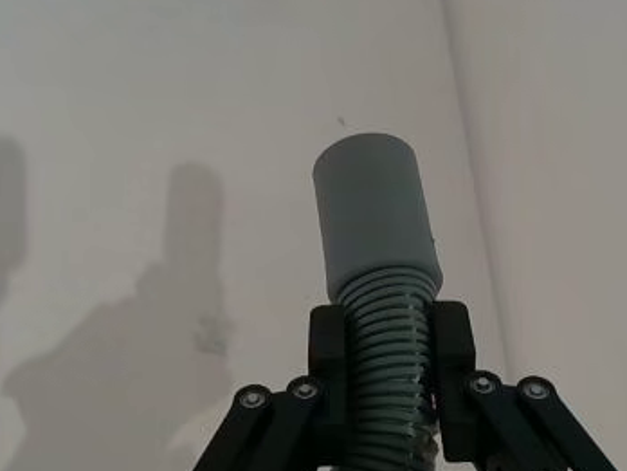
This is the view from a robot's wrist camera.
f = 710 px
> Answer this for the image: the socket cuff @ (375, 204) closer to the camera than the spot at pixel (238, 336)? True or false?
true
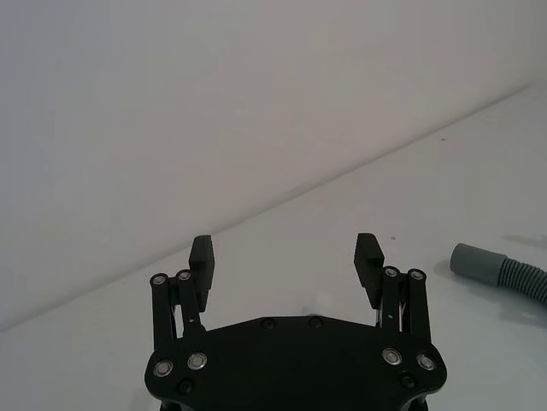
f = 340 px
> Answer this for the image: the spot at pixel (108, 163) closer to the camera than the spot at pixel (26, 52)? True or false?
false
